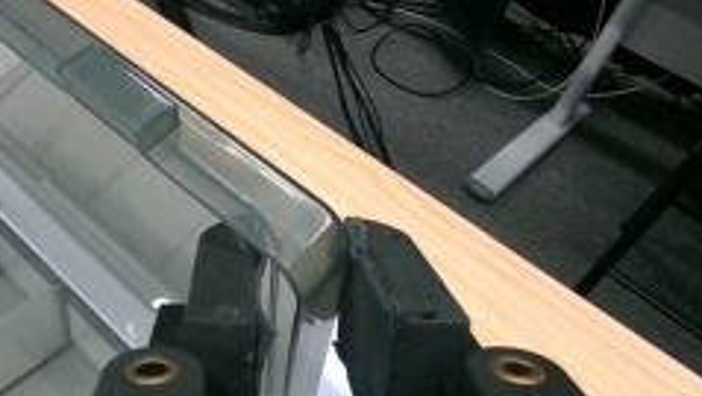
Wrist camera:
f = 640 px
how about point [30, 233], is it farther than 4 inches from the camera Yes
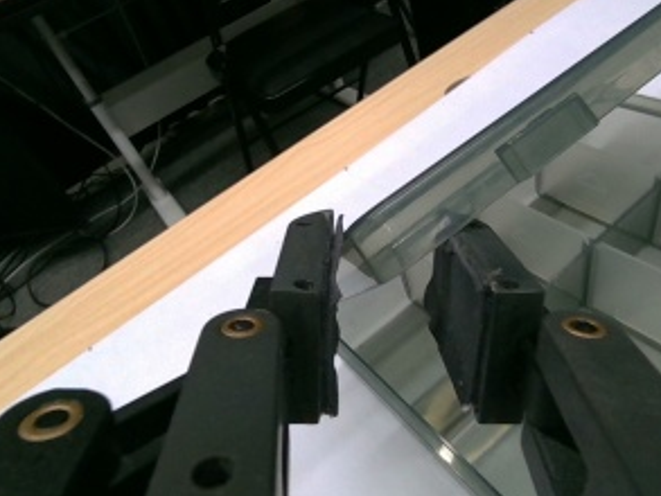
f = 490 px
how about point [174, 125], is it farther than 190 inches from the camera No
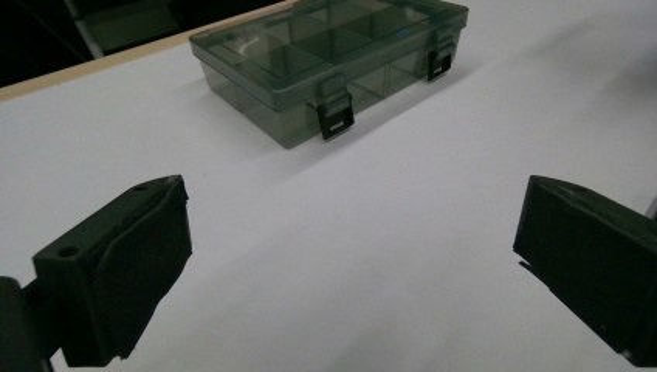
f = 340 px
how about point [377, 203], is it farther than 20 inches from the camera No
